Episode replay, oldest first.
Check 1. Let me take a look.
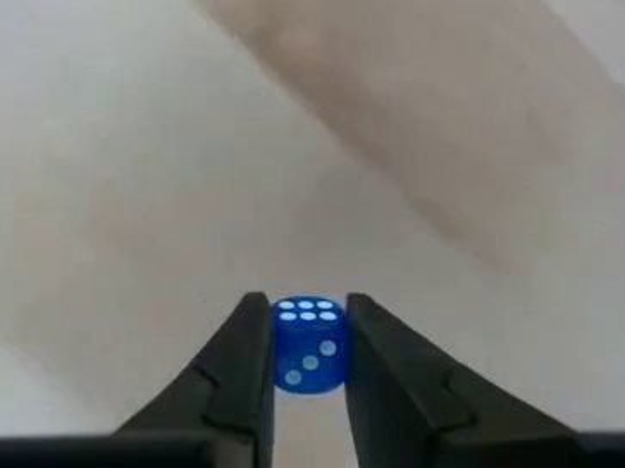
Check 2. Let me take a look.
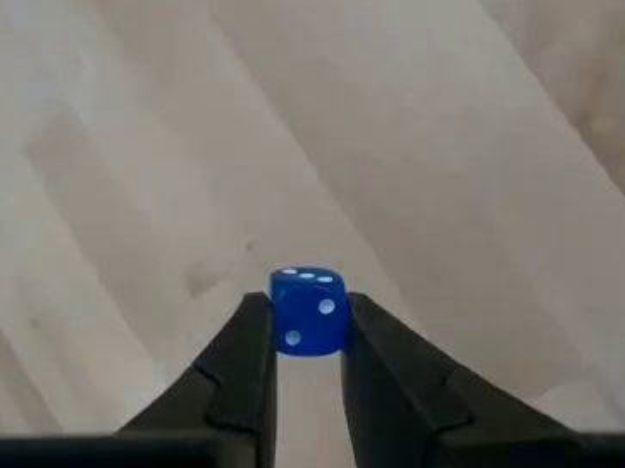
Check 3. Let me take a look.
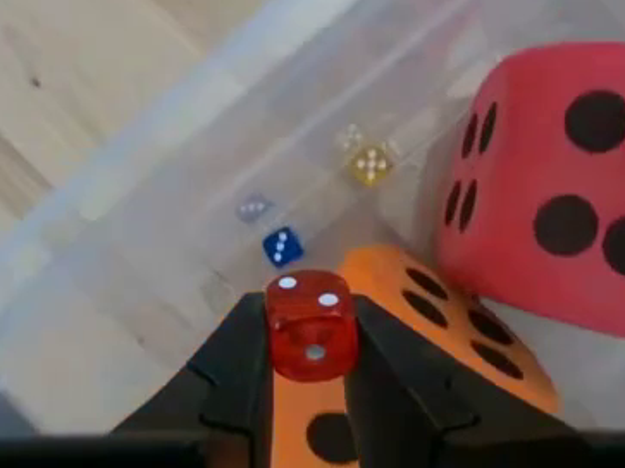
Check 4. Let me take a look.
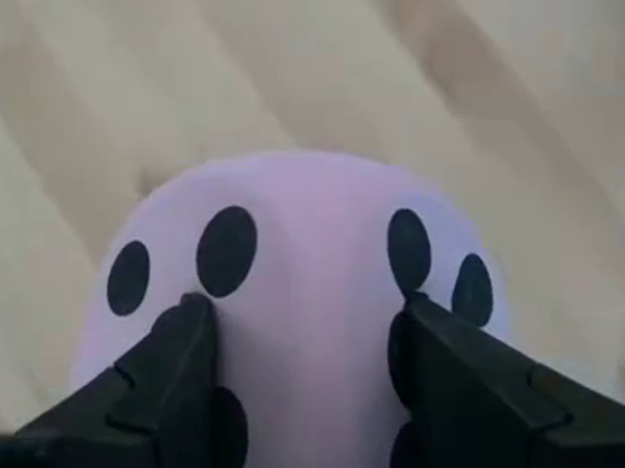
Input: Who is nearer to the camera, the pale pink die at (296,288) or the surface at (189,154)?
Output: the pale pink die at (296,288)
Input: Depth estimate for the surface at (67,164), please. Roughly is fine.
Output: The camera is 0.33 m from the surface at (67,164).
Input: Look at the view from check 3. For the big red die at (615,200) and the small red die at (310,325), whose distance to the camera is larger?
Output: The big red die is farther.
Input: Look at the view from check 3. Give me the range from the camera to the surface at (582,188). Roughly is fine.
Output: The camera is 0.16 m from the surface at (582,188).
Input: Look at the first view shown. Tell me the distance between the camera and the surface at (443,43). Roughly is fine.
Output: Roughly 0.12 m.
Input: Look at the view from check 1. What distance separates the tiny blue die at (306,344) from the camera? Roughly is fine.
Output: The depth is 0.10 m.
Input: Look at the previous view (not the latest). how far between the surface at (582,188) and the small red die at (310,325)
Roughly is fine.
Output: I'd say 0.10 m.
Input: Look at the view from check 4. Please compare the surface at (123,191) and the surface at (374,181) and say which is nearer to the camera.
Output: The surface at (374,181) is in front.
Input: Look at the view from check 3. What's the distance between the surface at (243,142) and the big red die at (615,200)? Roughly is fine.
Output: Somewhere around 0.15 m.
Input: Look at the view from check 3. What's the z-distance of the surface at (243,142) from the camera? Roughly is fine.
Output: 0.25 m from the camera.
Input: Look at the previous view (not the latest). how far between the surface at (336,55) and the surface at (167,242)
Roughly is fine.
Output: It's about 0.11 m.
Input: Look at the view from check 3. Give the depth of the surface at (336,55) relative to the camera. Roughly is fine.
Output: The depth is 0.24 m.
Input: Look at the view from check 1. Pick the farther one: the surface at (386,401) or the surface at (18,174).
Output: the surface at (18,174)
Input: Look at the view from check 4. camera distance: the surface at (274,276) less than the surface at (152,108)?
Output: Yes
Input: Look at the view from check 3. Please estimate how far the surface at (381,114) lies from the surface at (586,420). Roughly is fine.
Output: Looks like 0.16 m.
